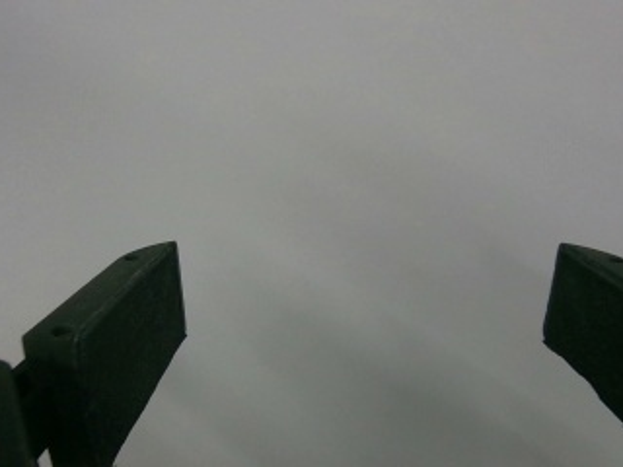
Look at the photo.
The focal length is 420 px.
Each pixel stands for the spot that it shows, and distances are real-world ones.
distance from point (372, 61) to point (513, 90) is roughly 7cm
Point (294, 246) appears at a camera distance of 14cm.
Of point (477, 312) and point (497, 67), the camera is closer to point (477, 312).
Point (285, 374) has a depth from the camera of 12cm.
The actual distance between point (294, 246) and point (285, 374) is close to 4cm.
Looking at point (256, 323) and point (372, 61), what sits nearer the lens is point (256, 323).
